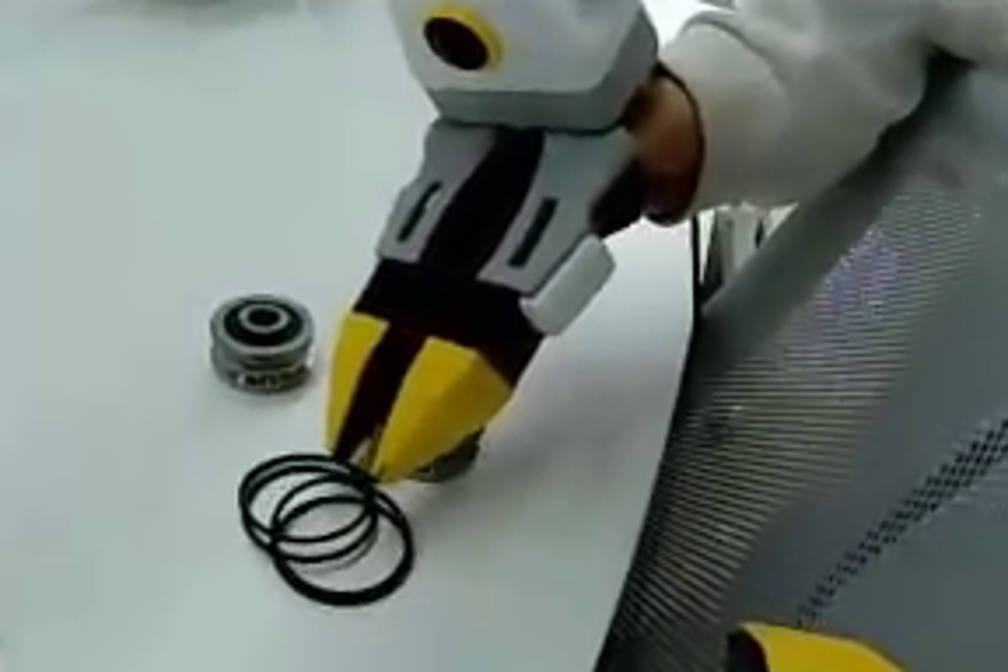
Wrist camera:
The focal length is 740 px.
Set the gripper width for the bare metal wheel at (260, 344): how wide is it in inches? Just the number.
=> 1.6
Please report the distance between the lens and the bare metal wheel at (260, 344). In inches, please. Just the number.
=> 11.2
